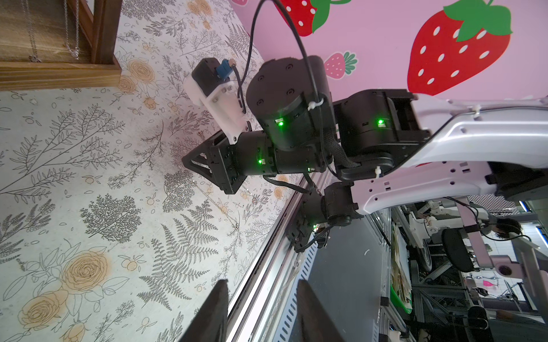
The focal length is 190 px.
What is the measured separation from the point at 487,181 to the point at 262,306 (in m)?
0.413

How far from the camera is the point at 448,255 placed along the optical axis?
1.477 meters

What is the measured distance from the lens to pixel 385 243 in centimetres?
84.8

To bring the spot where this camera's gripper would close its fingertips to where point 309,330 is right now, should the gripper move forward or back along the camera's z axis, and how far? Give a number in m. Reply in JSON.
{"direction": "back", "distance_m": 0.028}

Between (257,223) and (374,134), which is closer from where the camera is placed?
(374,134)

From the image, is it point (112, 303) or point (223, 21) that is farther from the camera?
point (223, 21)

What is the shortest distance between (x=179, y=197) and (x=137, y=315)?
0.494 ft

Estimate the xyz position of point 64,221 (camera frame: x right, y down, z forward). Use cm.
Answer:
(-23.0, 4.6, 21.7)

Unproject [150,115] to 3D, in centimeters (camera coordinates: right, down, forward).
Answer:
(-19.0, -9.5, 31.2)

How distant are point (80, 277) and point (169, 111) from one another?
248 millimetres

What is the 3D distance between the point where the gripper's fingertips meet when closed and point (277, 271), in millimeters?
342

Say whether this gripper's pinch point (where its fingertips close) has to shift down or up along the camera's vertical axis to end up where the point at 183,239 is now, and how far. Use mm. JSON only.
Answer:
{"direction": "down", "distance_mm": 39}

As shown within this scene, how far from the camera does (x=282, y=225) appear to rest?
453 mm

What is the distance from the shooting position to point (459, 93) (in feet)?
1.549

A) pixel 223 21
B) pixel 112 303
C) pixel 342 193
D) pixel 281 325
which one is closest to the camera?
pixel 112 303

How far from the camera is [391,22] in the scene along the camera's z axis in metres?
0.452

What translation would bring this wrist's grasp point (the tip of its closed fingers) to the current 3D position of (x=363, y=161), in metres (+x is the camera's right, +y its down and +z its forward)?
(0.099, -0.066, 0.102)

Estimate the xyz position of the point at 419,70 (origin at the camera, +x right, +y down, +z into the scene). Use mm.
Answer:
(380, -252, 479)

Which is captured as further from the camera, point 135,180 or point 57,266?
point 135,180

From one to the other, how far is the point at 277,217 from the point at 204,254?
18.7 centimetres

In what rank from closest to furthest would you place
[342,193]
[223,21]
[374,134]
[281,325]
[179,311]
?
[374,134]
[179,311]
[281,325]
[342,193]
[223,21]

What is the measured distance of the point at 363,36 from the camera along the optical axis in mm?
489

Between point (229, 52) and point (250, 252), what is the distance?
17.97 inches

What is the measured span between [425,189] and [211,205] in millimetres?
379

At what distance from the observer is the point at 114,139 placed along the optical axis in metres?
0.269

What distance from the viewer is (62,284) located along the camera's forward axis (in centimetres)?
20.4

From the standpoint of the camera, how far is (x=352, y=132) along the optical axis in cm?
20.1
